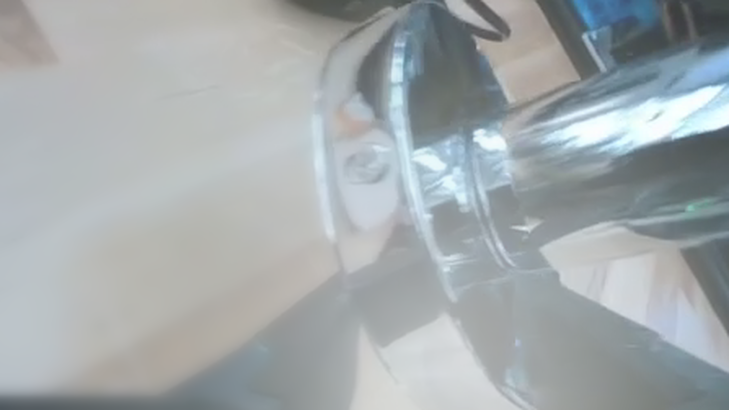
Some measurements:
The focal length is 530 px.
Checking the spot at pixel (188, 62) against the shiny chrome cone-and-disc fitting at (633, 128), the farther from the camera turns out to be the spot at pixel (188, 62).
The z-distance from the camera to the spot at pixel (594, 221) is 82 millimetres.
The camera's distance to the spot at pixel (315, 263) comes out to 180 millimetres.
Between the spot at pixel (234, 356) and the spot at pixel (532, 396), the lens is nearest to the spot at pixel (234, 356).
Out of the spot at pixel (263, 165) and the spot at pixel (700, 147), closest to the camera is the spot at pixel (700, 147).
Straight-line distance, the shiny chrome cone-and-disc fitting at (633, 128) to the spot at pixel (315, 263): 120 millimetres.
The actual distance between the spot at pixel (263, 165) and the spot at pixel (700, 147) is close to 135 millimetres.
